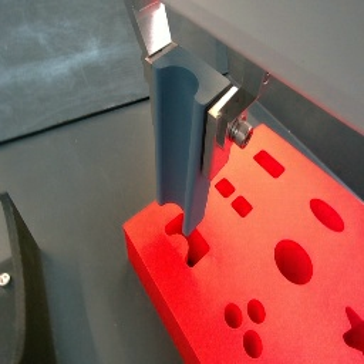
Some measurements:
Q: Depth-wise, pixel 267,176 or the board at pixel 283,306: which comes first?
1: pixel 267,176
2: the board at pixel 283,306
A: 2
Q: How much distance separates the camera from pixel 202,165?
1: 0.283m
2: 0.610m
3: 0.131m
A: 3
Q: How far is pixel 309,302 from me, looking through this camera?
1: 0.578m
2: 0.188m
3: 0.107m
4: 0.329m
A: 2
Q: Tell me the distance from the viewpoint to pixel 58,40.
1: 0.365m
2: 0.219m
A: 1
Q: Find the distance between pixel 42,52 and the camera.
1: 0.356m
2: 0.217m
A: 1
